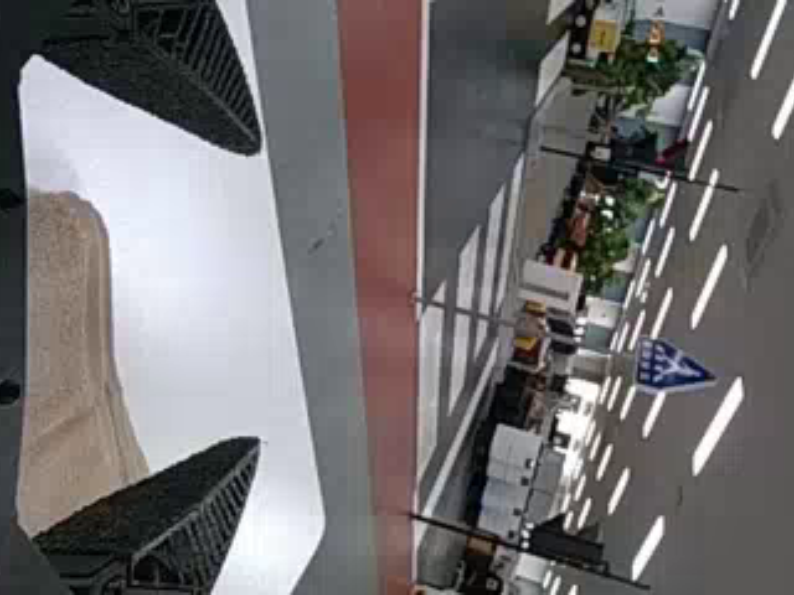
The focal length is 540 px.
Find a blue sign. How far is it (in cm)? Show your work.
Position in the image: (668, 373)
Edge pixels: (636, 365), (703, 365)
Span in pixels = 703 - 636 = 67 px
Actual span ≈ 42.3 cm
Distance = focal length × actual span / span in pixels = 540 × 42.3 / 67 = 340.9 cm
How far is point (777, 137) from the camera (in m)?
5.774
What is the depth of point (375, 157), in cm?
285.2
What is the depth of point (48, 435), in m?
0.329
